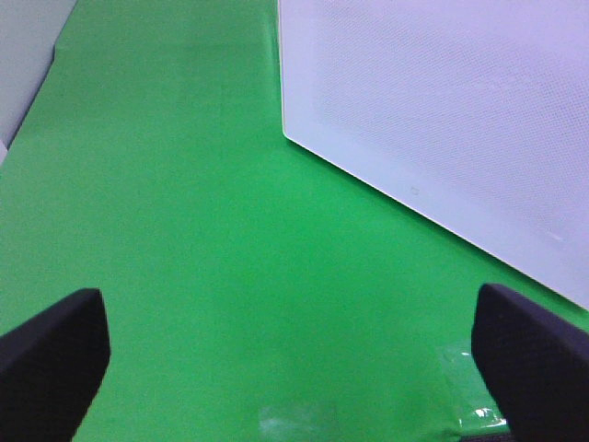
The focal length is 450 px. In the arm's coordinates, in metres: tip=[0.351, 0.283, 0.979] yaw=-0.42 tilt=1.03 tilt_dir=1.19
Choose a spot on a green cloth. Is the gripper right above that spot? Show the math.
Green cloth: at (285, 304)
Where the gripper would land: below the picture
Offset right in the picture ≈ -0.014 m
Offset up in the picture ≈ 0.126 m
Picture right, in the arm's axes = (cos(yaw), sin(yaw)) = (cos(-0.42), sin(-0.42)) = (0.913, -0.408)
Picture up, in the arm's axes = (-sin(yaw), cos(yaw)) = (0.408, 0.913)
Move = offset right · picture right + offset up · picture up = -0.014 · (0.913, -0.408) + 0.126 · (0.408, 0.913) = (0.039, 0.121) m
New position = tip + move = (0.351, 0.283) + (0.039, 0.121) = (0.390, 0.404) m
Length of the move = √(0.039² + 0.121²) = 0.127 m
Lined up (within 0.02 m)? 0.127 ≥ 0.02, so no
